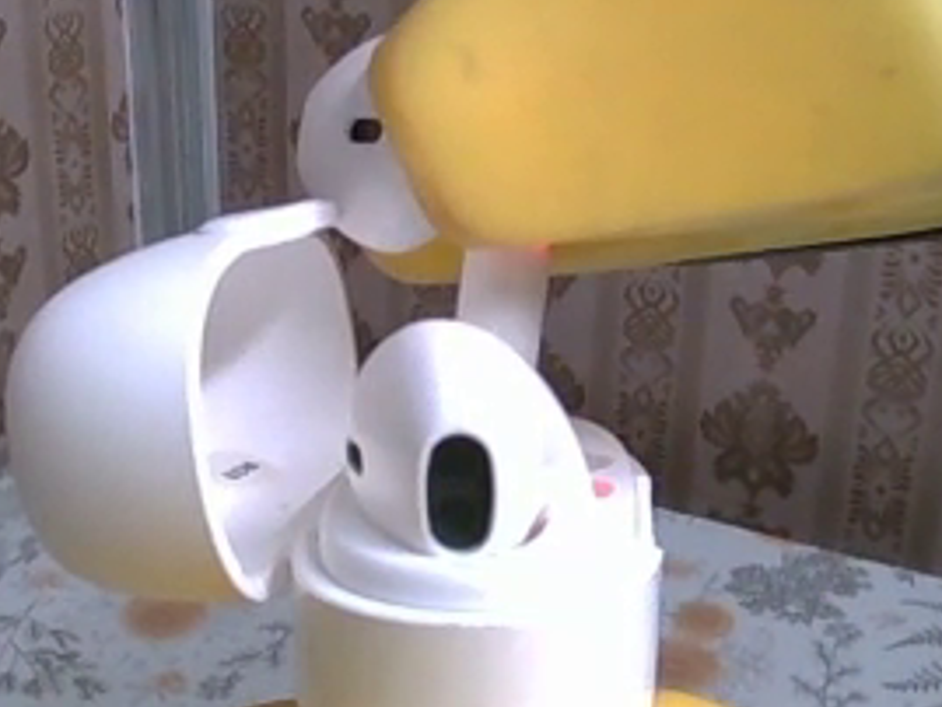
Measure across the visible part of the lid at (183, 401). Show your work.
Physical size ≈ 2.0 cm
Opposite edges: (165, 240), (205, 598)
Apparent size = √((205 - 165)² + (598 - 240)²) = 360 px
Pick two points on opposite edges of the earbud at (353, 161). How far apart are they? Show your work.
Physical size ≈ 1.4 cm
Opposite edges: (326, 72), (381, 250)
Apparent size = √((381 - 326)² + (250 - 72)²) = 186 px
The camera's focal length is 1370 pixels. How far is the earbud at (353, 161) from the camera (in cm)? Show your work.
Distance from the camera = focal length × physical size / apparent size = 1370 × 1.4 / 186 = 10.3 cm
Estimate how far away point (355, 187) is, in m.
0.095
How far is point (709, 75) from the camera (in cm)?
8.2
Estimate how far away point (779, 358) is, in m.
0.761
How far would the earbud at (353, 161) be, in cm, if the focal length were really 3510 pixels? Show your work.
Distance from the camera = focal length × physical size / apparent size = 3510 × 1.4 / 186 = 26.4 cm
